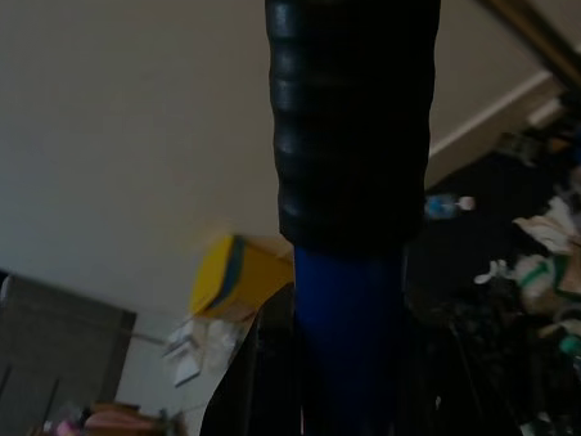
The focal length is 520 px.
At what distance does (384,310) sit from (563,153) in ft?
2.853

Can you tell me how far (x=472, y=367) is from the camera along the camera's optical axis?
0.070 metres

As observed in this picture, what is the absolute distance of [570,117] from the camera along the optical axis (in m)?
0.845

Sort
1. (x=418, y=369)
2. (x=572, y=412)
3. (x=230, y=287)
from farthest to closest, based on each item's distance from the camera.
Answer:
(x=230, y=287) > (x=572, y=412) > (x=418, y=369)

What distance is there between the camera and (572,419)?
618 mm

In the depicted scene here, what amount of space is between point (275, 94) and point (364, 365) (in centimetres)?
4.4

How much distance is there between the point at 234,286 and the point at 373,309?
3.763ft

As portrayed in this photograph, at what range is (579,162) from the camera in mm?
796

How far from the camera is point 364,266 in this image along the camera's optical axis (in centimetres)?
7.6

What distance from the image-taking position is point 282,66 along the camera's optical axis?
0.071 metres

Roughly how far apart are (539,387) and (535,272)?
0.170 metres

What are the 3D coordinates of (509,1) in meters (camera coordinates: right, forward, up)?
(0.106, 0.245, 0.104)

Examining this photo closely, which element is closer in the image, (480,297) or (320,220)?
(320,220)

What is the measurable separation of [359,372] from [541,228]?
2.595 feet

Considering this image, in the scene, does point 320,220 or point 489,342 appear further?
point 489,342

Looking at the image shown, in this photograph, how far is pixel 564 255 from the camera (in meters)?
0.699

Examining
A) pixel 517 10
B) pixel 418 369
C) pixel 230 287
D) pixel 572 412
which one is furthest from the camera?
pixel 230 287

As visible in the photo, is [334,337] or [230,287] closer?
[334,337]

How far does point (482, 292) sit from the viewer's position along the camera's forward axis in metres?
0.774

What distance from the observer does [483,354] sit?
28.51 inches

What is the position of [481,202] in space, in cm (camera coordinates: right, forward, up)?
(35.6, 94.1, 2.8)

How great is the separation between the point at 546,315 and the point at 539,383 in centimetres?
10.7

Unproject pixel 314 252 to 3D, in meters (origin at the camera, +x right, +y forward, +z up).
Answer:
(0.004, 0.078, -0.005)
